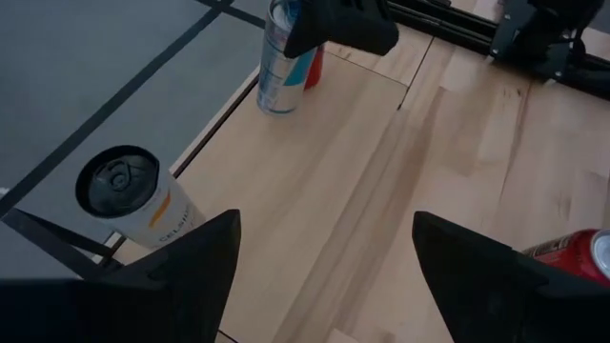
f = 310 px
Suppose the gripper picks items starting from the bottom of the frame and working up. Which of the red can located at column 577, row 252 or the white can located at column 132, row 195 does it pick second?
The white can.
If y grows downward from the top of the photo, does the red can located at column 577, row 252 have a smaller y than the white can located at column 132, row 195?
No.
Numbering the items starting from the image's left edge, which gets number 1, the red can located at column 577, row 252 or the white can located at column 132, row 195?
The white can.
Shifting my gaze from the red can located at column 577, row 252 to the white can located at column 132, row 195 in this shot, do my eyes move left or right?
Left.
